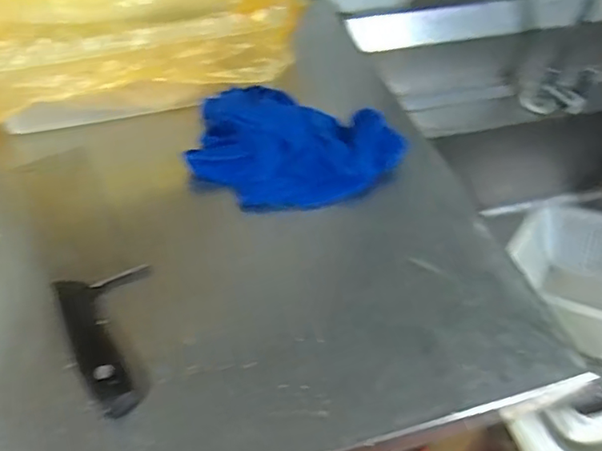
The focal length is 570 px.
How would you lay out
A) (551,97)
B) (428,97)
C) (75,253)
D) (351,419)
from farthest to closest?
(428,97), (551,97), (75,253), (351,419)

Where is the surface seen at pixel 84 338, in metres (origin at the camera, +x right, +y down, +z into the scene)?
(-0.165, 0.085, 0.430)

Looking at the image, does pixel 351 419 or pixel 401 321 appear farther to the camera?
pixel 401 321

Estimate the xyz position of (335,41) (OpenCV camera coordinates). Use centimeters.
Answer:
(4.7, -25.7, 78.9)

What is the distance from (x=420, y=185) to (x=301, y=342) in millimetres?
204

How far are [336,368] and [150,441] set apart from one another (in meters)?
0.148

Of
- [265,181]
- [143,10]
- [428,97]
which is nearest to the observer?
[265,181]

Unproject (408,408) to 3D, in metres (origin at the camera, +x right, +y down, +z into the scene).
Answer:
(0.077, 0.133, 0.433)

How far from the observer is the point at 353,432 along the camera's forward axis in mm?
420

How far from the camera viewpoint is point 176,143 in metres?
0.614

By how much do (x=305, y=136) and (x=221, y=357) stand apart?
0.227 meters

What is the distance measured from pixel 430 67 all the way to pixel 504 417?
631 mm

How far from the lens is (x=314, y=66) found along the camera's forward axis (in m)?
0.821

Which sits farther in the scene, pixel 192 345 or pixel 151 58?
pixel 151 58

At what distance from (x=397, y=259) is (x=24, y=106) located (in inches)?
15.24

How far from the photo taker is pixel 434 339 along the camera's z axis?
47.4 cm

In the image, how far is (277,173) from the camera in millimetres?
545

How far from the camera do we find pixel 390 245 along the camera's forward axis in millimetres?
538

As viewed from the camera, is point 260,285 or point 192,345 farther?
point 260,285

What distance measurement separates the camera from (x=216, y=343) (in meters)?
0.445

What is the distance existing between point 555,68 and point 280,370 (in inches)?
25.97

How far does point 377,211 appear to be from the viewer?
21.84 inches

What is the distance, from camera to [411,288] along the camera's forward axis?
0.511m
